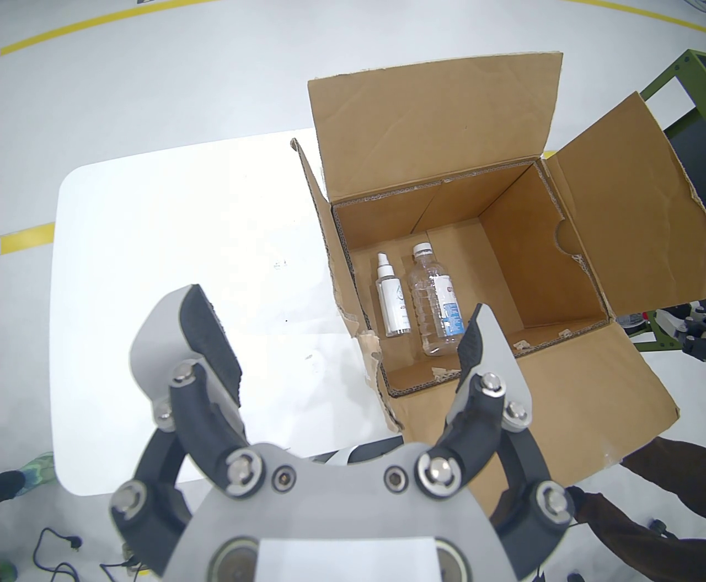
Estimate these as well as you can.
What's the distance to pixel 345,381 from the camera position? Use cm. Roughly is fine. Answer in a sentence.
The camera depth at pixel 345,381 is 43 centimeters.

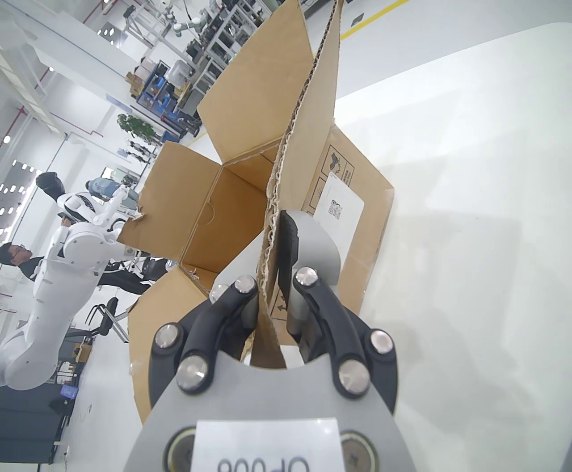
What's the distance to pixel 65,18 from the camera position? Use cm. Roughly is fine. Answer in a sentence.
The camera depth at pixel 65,18 is 373 centimeters.

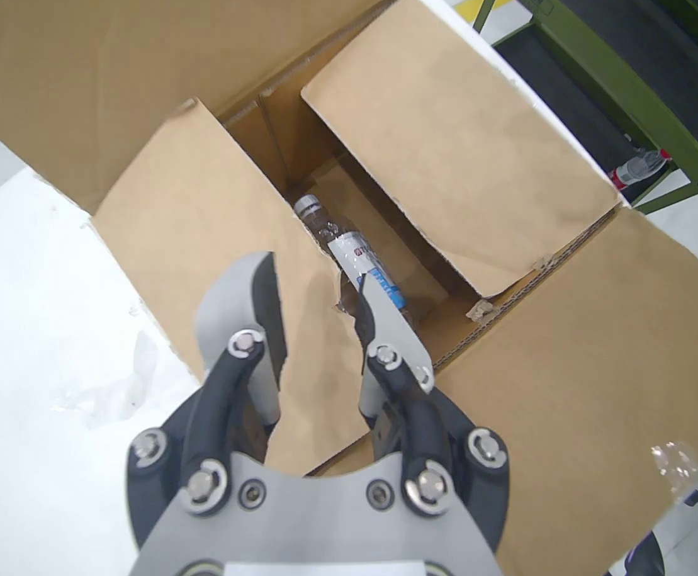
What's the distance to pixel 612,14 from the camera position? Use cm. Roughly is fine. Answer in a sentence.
The camera depth at pixel 612,14 is 64 centimeters.

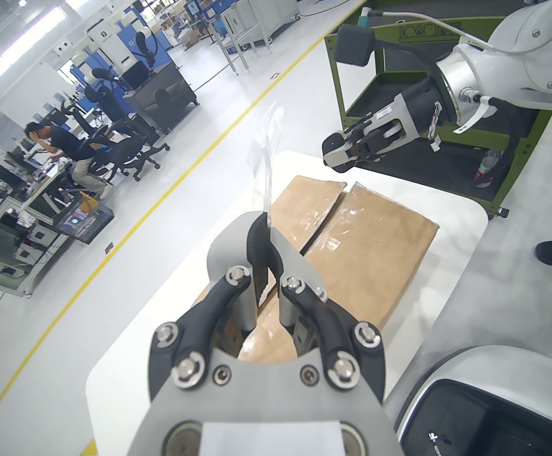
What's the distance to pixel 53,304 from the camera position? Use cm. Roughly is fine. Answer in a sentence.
The camera depth at pixel 53,304 is 212 centimeters.

